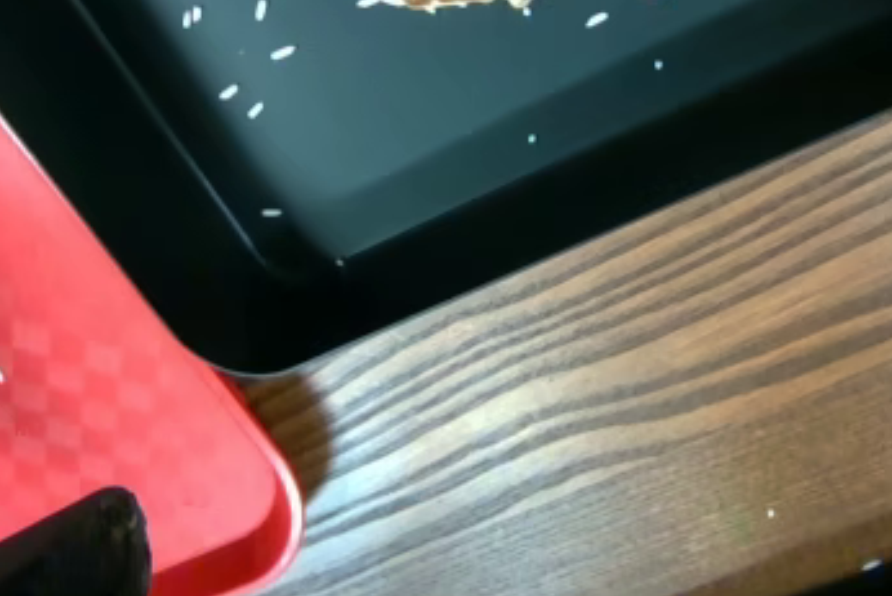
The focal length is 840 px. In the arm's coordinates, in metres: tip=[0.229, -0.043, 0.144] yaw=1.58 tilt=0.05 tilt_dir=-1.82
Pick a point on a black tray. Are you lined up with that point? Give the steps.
Black tray: pixel (478, 132)
Where the gripper would land: (575, 130)
Error right in the picture ≈ -0.028 m
Error up in the picture ≈ -0.001 m
Picture right, in the arm's axes = (cos(yaw), sin(yaw)) = (cos(1.58), sin(1.58)) = (-0.009, 1.000)
Picture up, in the arm's axes = (-sin(yaw), cos(yaw)) = (-1.000, -0.009)
Move = error right · picture right + error up · picture up = -0.028 · (-0.009, 1.000) + (-0.001) · (-1.000, -0.009) = (0.001, -0.028) m
New position = tip + move = (0.229, -0.043) + (0.001, -0.028) = (0.230, -0.071) m
Distance to move = √(0.001² + (-0.028)²) = 0.028 m
Lined up (within 0.02 m)? 0.028 ≥ 0.02, so no
